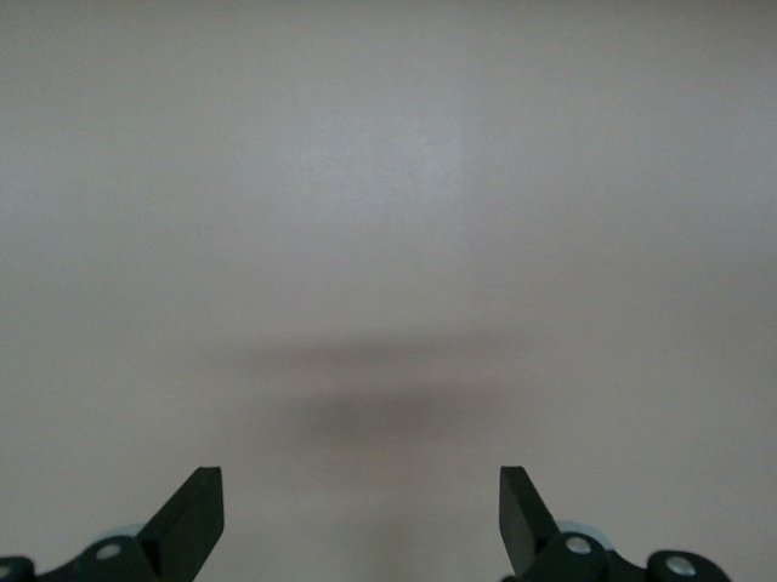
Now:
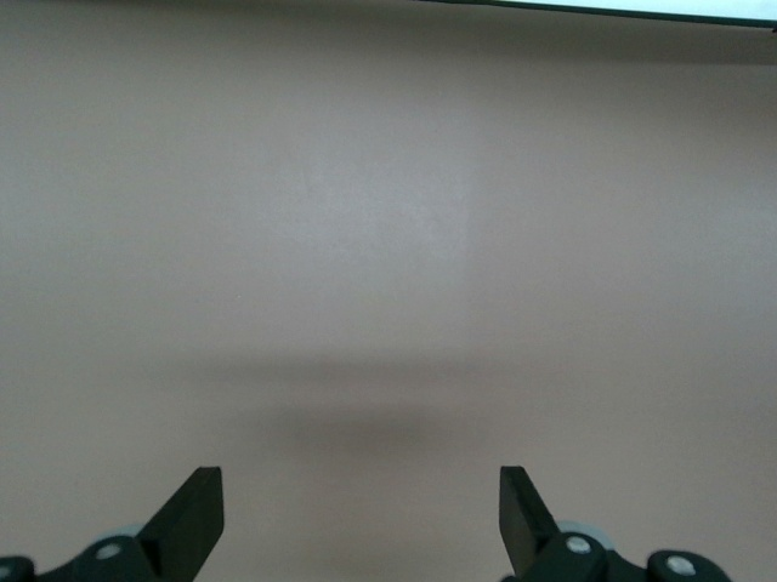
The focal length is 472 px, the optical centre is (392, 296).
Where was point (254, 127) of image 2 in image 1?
[236, 50]
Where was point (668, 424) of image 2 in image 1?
[682, 326]
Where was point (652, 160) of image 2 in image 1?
[656, 47]
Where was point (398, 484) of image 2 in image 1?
[411, 400]
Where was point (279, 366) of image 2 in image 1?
[284, 291]
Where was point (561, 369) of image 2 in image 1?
[568, 275]
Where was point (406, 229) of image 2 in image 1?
[399, 143]
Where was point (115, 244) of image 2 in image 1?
[113, 181]
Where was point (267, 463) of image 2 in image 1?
[281, 387]
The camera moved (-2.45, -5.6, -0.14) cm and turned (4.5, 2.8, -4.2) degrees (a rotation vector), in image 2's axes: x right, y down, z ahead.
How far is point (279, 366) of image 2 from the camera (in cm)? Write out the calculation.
Same point in image 1: (284, 291)
Lens distortion: small
Corrected for the turn = (284, 291) rotated by (-4.5, -2.8, 4.2) degrees = (259, 319)
Disparity in y = 319 - 366 = -47 px
Pixels from centre = 319 - 296 = 23 px
Depth = (focal length * move down - pixels from centre * move ahead) / disparity = (472 * (-5.6) - 23 * (-0.14)) / (-47) = (-2643.2 - (-3.22)) / (-47) = -2639.98 / (-47) = 56.2 cm
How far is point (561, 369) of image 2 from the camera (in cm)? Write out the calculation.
Same point in image 1: (568, 275)
Lens distortion: small
Corrected for the turn = (568, 275) rotated by (-4.5, -2.8, 4.2) degrees = (542, 324)
Disparity in y = 324 - 369 = -45 px
Pixels from centre = 324 - 296 = 28 px
Depth = (focal length * move down - pixels from centre * move ahead) / disparity = (472 * (-5.6) - 28 * (-0.14)) / (-45) = (-2643.2 - (-3.92)) / (-45) = -2639.28 / (-45) = 58.7 cm
